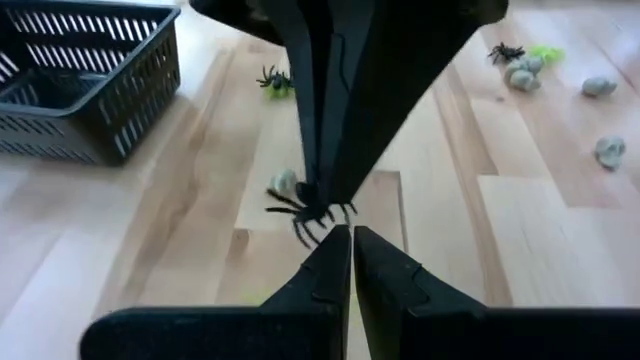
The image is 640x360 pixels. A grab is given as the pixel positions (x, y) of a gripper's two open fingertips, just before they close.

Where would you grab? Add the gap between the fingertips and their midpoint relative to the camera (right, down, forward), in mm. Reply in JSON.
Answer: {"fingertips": [[583, 76], [613, 103]], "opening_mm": 34, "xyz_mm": [200, -68, 233]}

